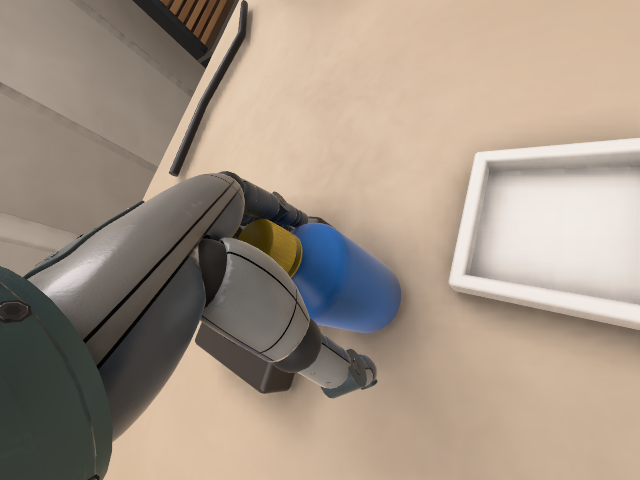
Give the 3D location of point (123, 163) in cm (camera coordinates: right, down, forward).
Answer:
(-138.5, -53.9, 186.3)

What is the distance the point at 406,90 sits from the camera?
1.007 feet

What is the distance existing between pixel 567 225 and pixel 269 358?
0.668 feet

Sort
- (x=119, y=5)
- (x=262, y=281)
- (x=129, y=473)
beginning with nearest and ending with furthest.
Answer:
1. (x=262, y=281)
2. (x=129, y=473)
3. (x=119, y=5)

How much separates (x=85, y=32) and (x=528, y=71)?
2.45m

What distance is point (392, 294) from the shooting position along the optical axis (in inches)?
8.14

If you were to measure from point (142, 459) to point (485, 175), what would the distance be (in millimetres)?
513

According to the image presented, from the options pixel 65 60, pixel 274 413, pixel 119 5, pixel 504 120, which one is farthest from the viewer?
pixel 119 5

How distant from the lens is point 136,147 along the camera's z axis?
1.91m

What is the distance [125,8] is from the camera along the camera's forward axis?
1.78 meters

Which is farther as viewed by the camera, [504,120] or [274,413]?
[274,413]

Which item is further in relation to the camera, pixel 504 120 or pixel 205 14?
pixel 205 14

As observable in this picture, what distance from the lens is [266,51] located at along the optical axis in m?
0.59

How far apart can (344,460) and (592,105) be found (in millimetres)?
329

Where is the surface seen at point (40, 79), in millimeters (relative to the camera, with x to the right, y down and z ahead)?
(-1611, -925, 1523)

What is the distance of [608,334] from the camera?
152 mm

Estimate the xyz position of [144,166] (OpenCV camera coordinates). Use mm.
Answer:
(-1332, -558, 2006)

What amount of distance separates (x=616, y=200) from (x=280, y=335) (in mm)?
218

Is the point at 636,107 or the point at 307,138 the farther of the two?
the point at 307,138

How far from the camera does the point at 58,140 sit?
160.5cm

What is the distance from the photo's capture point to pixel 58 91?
62.33 inches

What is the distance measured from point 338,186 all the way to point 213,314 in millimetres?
258

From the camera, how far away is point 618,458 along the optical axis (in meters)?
0.14
